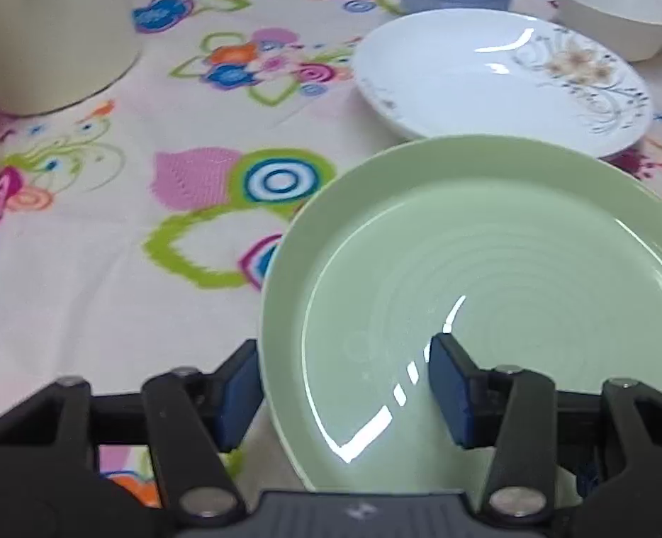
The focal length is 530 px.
Question: Given pixel [560, 113] and the green plate at [513, 288], return the one farther from the camera. Answer in a sentence.
Answer: Between pixel [560, 113] and the green plate at [513, 288], the greater distance from the camera belongs to pixel [560, 113].

Question: Distance from the floral tablecloth at [66, 188] to pixel [560, 113] (centimetres)? Answer in a sentence.
Answer: Measured point to point, pixel [560, 113] and the floral tablecloth at [66, 188] are 29.4 centimetres apart.

Question: Would you say pixel [515, 461] sits under 5 centimetres away from the camera? (Y/N)
Answer: N

Question: distance from camera to the floral tablecloth at [66, 188] (centimetres)? Answer in a sentence.
Answer: The range from the camera to the floral tablecloth at [66, 188] is 26.7 centimetres.

Question: Pixel [104, 329] and pixel [485, 342]: which is further from the camera? Answer in a sentence.
Answer: Of pixel [104, 329] and pixel [485, 342], the one sitting further away is pixel [104, 329].

Question: Depth-wise, pixel [473, 342] or pixel [211, 92]: which comes first? Answer in a sentence.
Answer: Between pixel [473, 342] and pixel [211, 92], the one closer to the camera is pixel [473, 342].

Question: I'd like the distance from the camera to pixel [583, 24]. Use centimetres. Answer in a sentence.
Answer: From where the picture was taken, pixel [583, 24] is about 32.6 centimetres away.

Question: How far apart, point to point, are pixel [515, 461] and pixel [583, 24] (centimetres)? Tell me briefly.
Answer: Between pixel [515, 461] and pixel [583, 24], the distance is 36.4 centimetres.

